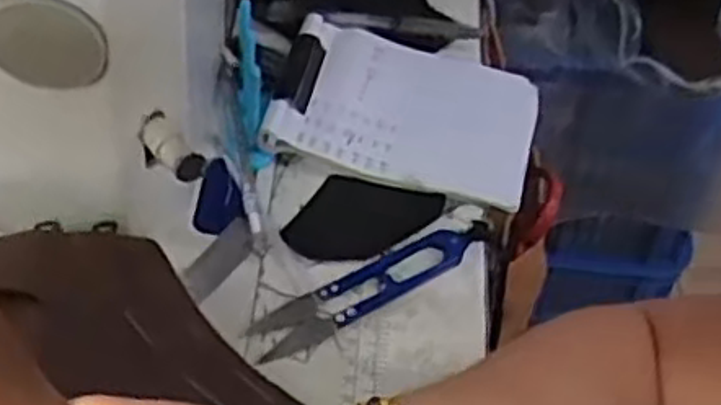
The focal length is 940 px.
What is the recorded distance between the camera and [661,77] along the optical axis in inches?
27.67

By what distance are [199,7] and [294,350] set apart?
245 mm

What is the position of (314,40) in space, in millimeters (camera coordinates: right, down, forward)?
(-27, -94, 542)

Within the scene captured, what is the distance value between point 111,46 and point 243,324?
151 mm

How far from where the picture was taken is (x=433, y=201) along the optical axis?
49.6 centimetres

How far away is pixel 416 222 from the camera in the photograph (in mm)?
491

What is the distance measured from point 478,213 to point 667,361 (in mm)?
147

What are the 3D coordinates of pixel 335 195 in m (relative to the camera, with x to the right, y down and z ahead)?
(-0.014, -0.004, 0.504)

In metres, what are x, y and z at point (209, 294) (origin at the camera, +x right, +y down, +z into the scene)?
(-0.074, 0.045, 0.464)

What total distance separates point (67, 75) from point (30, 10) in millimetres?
33

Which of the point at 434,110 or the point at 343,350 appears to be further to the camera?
the point at 434,110

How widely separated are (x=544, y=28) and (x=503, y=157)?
0.295 meters

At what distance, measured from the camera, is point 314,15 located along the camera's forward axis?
1.824ft

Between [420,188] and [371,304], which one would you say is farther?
[420,188]

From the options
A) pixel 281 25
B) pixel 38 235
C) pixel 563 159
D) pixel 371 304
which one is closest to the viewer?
pixel 38 235

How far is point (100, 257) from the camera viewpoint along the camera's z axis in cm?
42.4

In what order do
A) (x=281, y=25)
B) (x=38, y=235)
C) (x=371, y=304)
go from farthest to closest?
(x=281, y=25)
(x=371, y=304)
(x=38, y=235)

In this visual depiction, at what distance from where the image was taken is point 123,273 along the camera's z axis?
423 millimetres

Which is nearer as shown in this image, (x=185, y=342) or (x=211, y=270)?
(x=185, y=342)

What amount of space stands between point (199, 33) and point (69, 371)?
0.826ft

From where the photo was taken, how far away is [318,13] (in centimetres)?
55.8

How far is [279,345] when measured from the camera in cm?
44.9

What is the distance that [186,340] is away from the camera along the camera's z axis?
41.6 cm
